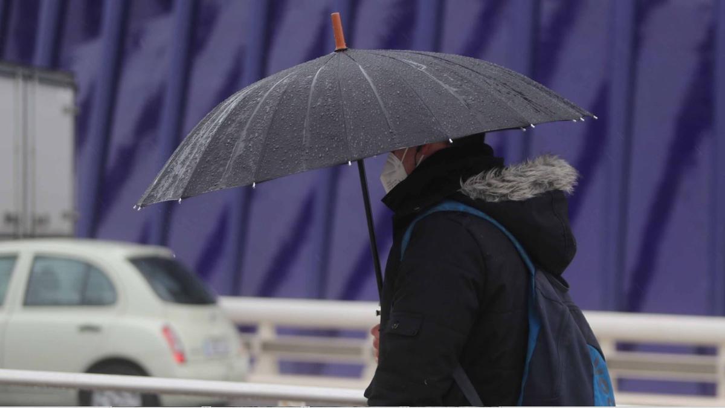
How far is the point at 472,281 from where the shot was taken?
14.7 ft

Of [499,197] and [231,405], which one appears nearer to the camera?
[499,197]

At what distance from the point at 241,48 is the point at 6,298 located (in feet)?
33.1

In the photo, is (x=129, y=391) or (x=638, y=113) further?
(x=638, y=113)

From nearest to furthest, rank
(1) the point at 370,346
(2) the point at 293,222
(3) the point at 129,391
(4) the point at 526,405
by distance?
(4) the point at 526,405
(3) the point at 129,391
(1) the point at 370,346
(2) the point at 293,222

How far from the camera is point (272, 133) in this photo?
519 centimetres

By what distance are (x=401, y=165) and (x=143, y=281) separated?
1069cm

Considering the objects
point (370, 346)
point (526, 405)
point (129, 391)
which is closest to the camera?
point (526, 405)

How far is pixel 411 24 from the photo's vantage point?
23.8 m

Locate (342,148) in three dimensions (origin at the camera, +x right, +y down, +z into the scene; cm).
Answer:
(-5, -13, 493)

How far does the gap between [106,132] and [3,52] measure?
232 centimetres

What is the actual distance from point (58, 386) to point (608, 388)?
241cm

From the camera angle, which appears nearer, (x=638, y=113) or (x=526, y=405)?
(x=526, y=405)

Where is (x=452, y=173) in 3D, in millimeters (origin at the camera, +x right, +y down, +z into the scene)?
(216, -74, 4910)

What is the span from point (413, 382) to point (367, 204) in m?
1.30

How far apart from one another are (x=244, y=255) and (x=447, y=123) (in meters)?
20.2

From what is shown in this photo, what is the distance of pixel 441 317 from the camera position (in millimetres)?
4418

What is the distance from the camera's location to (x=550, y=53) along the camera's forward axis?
22328mm

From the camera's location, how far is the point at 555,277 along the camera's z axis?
4.91 metres

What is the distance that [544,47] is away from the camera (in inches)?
883

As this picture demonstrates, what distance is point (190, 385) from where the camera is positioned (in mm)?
6492

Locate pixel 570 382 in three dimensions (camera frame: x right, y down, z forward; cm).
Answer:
(47, 40, 461)

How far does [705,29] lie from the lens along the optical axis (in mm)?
20812
